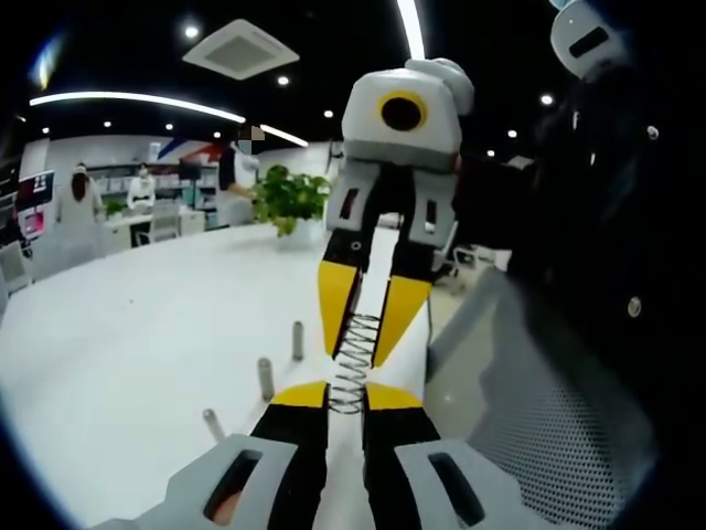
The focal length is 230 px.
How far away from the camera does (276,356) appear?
1.004 ft

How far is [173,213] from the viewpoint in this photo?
221.0cm

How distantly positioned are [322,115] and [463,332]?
4.77 meters

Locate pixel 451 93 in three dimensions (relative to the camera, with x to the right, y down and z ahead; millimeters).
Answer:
(65, -117, 108)

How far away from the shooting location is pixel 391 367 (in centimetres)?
31.6

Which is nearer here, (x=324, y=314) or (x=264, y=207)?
(x=324, y=314)

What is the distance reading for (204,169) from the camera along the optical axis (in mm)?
3850

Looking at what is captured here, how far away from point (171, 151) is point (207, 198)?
137.0cm

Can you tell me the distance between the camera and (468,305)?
0.32 m

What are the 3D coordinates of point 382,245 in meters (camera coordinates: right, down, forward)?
(0.157, -0.141, 1.194)

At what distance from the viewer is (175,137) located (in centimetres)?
308.6

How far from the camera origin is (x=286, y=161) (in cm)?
484.4

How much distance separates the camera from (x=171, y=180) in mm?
3287

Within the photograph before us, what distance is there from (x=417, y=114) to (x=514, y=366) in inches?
9.21

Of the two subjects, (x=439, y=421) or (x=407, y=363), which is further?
(x=407, y=363)

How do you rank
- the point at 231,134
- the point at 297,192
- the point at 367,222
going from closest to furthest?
1. the point at 367,222
2. the point at 297,192
3. the point at 231,134

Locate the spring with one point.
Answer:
(353, 377)

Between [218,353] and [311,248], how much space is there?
72.3cm
